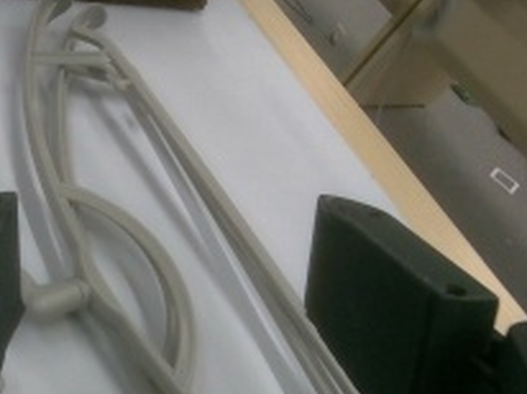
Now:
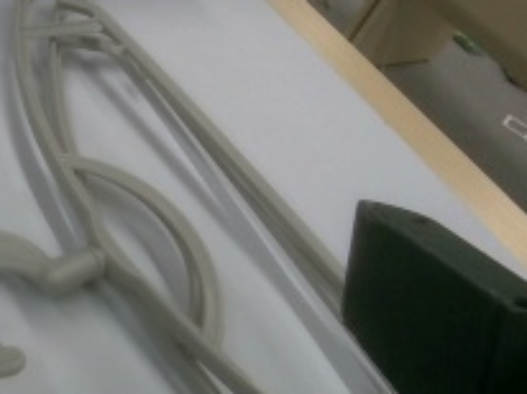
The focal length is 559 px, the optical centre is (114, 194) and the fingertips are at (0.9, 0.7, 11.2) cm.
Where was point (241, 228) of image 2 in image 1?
[223, 272]
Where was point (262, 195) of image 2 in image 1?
[244, 241]
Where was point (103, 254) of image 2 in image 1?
[87, 286]
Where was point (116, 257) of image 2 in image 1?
[99, 290]
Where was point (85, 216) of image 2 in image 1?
[75, 247]
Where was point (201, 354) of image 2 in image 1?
[170, 393]
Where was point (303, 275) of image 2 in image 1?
[277, 323]
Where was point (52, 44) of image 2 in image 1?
[60, 71]
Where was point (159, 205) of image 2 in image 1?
[147, 243]
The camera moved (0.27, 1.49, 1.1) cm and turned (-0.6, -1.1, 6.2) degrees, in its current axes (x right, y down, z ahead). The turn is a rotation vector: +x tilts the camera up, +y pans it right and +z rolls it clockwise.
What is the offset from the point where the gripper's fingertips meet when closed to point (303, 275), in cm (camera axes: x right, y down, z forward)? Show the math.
Same point in image 1: (277, 323)
Lens distortion: small
Corrected for the turn = (277, 323) rotated by (0.6, 1.1, -6.2) degrees = (301, 299)
Disparity in y = 299 − 275 = 24 px
Pixels from centre = 299 − 194 = 105 px
Depth = (focal length × move down − pixels from centre × move ahead) / disparity = (559 × 1.49 − 105 × 1.1) / 24 = (832.91 − 115.5) / 24 = 717.41 / 24 = 29.9 cm
Right of the camera = (x − centre x) × depth / focal length = (303 − 114) × 29.9 / 559 = 10.1 cm
Down from the camera = (y − centre y) × depth / focal length = (275 − 194) × 29.9 / 559 = 4.3 cm
From the fingertips = (right, down, depth) − fingertips = (10.1, 4.3, 29.9) − (0.9, 0.7, 11.2) = (9.2, 3.6, 18.7) cm
Would the fingertips close on that exact spot? no
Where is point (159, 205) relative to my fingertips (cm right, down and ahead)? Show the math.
Same point in image 1: (147, 243)
Lens distortion: small
Corrected for the turn = (147, 243) rotated by (0.6, 1.1, -6.2) degrees = (163, 233)
Disparity in y = 233 − 205 = 28 px
Pixels from centre = 233 − 194 = 39 px
Depth = (focal length × move down − pixels from centre × move ahead) / disparity = (559 × 1.49 − 39 × 1.1) / 28 = (832.91 − 42.9) / 28 = 790.01 / 28 = 28.2 cm
Right of the camera = (x − centre x) × depth / focal length = (159 − 114) × 28.2 / 559 = 2.3 cm
Down from the camera = (y − centre y) × depth / focal length = (205 − 194) × 28.2 / 559 = 0.6 cm
From the fingertips = (right, down, depth) − fingertips = (2.3, 0.6, 28.2) − (0.9, 0.7, 11.2) = (1.4, -0.1, 17.0) cm
Would the fingertips close on that exact spot? no
